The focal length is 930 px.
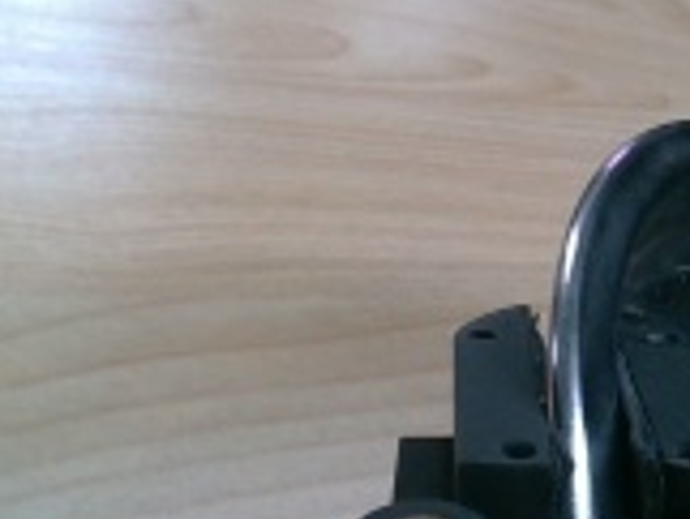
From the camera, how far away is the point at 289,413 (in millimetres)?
178

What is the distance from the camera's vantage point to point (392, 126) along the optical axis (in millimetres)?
254

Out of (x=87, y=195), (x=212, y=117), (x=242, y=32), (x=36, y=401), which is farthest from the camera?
(x=242, y=32)

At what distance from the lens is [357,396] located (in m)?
0.19

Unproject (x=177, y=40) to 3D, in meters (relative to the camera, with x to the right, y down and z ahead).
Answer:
(-0.039, -0.053, 0.241)

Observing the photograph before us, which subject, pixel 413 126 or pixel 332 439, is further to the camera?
pixel 413 126

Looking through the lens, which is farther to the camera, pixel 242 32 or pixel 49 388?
pixel 242 32

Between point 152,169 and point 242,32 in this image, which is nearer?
point 152,169

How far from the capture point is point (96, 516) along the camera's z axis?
15.0 cm

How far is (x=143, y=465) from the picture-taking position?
0.16m

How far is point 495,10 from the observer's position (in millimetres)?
325

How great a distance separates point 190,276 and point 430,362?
0.05m

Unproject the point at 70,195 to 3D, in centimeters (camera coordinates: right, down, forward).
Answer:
(-5.3, -1.2, 19.4)

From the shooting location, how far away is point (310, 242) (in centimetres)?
21.1

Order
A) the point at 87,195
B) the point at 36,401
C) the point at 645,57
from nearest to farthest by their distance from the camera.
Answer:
1. the point at 36,401
2. the point at 87,195
3. the point at 645,57

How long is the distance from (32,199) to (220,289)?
0.04 metres

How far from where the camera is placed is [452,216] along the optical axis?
0.24 m

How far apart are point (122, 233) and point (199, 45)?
7.1 centimetres

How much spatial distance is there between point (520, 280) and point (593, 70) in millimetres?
128

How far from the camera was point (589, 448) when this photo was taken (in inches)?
3.18

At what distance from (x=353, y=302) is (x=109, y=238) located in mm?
51

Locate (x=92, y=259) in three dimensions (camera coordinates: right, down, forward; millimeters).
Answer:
(-47, 0, 185)

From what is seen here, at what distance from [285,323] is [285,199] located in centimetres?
3.6
